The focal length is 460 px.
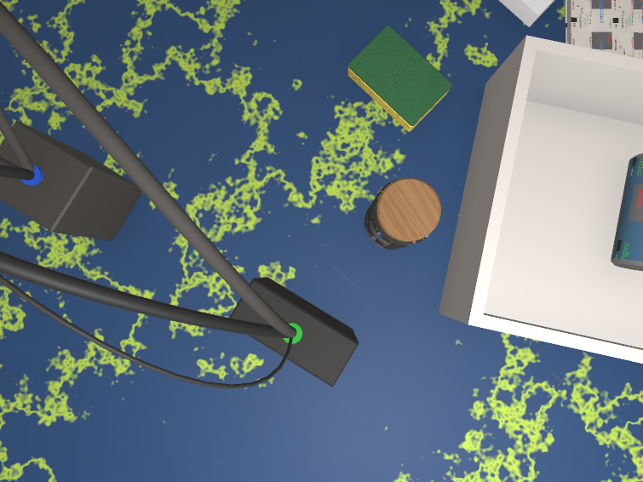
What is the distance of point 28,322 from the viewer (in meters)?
0.577

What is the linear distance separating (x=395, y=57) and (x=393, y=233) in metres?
0.246

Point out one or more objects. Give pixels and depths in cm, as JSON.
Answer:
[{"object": "can", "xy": [640, 216], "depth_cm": 52.7}, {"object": "sponge", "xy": [399, 77], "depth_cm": 56.2}, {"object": "jar", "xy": [403, 214], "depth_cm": 45.2}]

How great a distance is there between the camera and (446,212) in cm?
57.9

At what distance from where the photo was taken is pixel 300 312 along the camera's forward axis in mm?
456

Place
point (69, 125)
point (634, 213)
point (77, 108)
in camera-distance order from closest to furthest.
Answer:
point (77, 108)
point (634, 213)
point (69, 125)

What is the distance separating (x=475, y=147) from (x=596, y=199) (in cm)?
16.6

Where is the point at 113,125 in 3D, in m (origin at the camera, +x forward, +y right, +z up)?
(0.592, -0.267, 0.148)

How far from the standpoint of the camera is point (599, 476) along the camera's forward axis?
55.6 cm

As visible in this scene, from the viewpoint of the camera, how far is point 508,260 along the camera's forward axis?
1.875 ft

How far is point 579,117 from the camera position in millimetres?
582

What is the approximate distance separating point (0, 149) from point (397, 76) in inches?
17.26

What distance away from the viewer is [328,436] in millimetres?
563

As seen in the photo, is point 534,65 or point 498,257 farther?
point 498,257

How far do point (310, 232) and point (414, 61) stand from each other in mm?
244

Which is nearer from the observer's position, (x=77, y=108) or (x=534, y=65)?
(x=77, y=108)

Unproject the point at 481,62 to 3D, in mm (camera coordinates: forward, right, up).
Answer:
(592, 206, 229)

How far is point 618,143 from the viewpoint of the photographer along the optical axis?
58.0 centimetres
